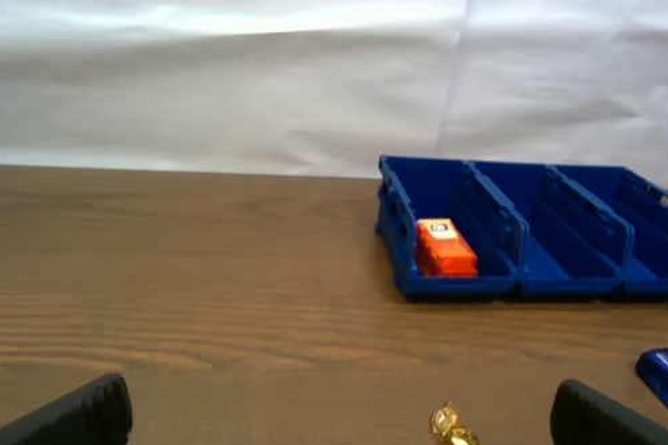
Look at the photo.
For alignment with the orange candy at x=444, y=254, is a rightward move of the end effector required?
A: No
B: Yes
B
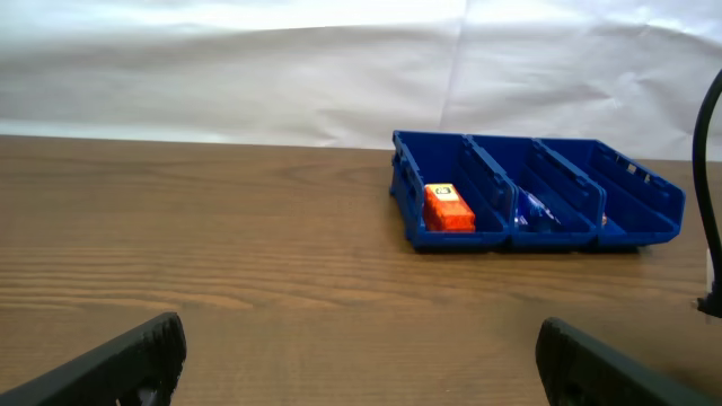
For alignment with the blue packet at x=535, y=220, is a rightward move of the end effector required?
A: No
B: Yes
B
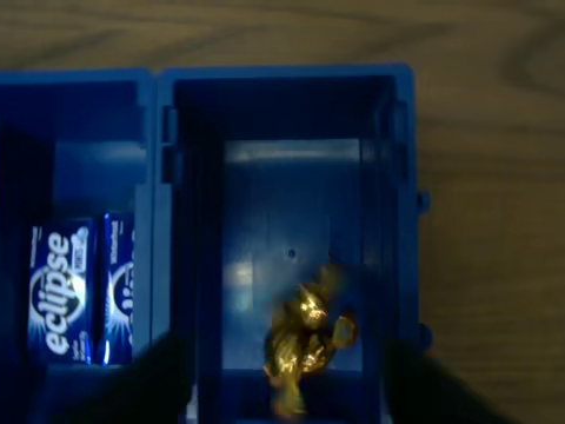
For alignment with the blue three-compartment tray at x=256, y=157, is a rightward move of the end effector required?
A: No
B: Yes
A
